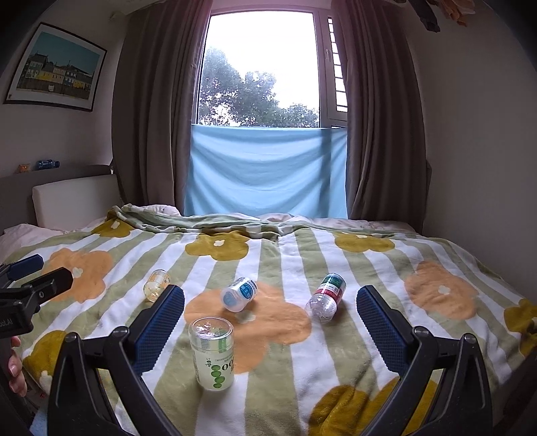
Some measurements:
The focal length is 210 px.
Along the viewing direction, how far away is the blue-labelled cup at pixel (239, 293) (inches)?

16.5 in

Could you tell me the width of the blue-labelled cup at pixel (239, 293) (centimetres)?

5.6 cm

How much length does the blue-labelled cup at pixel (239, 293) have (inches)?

3.6 in

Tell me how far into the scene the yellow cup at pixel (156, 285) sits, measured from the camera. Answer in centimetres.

42.6 cm

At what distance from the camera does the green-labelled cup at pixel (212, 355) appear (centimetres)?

22.2 cm

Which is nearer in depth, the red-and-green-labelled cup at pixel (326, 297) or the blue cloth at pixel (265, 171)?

The red-and-green-labelled cup

